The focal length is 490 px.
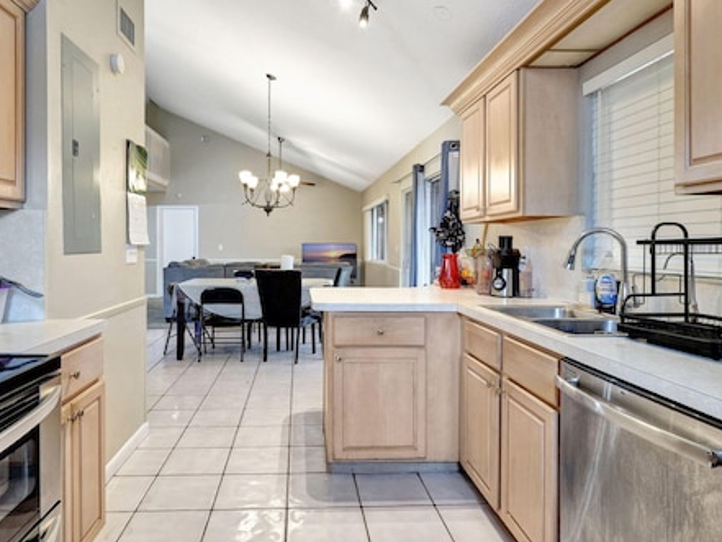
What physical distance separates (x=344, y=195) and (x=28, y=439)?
9.62 meters

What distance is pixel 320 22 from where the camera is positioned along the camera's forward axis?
11.0 feet

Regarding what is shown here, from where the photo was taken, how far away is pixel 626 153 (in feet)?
7.22

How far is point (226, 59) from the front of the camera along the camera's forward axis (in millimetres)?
5165

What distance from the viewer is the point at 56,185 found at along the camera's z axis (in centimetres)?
180

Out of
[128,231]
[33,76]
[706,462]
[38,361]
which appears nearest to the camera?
[706,462]

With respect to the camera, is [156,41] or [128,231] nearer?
[128,231]

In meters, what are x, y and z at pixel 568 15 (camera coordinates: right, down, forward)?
(0.76, -0.95, 1.84)

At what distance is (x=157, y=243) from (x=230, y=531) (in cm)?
896

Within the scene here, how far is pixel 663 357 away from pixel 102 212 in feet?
7.49

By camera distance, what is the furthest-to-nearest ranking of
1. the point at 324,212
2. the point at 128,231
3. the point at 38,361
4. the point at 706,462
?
the point at 324,212 > the point at 128,231 > the point at 38,361 > the point at 706,462

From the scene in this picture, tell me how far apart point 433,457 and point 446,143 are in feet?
7.22

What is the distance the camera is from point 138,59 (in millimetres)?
2778

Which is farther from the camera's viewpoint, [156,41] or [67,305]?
[156,41]

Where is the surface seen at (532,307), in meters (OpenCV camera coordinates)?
(0.77, 0.16, 2.30)

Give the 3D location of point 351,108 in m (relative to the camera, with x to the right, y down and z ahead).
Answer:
(-0.12, -1.68, 4.96)

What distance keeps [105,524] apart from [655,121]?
2.74m

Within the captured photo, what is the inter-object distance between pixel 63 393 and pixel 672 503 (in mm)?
1597

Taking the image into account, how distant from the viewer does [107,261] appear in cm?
232

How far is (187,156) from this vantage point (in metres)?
9.97

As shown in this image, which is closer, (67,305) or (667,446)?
(667,446)

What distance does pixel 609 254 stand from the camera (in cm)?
231

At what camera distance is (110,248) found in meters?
2.36
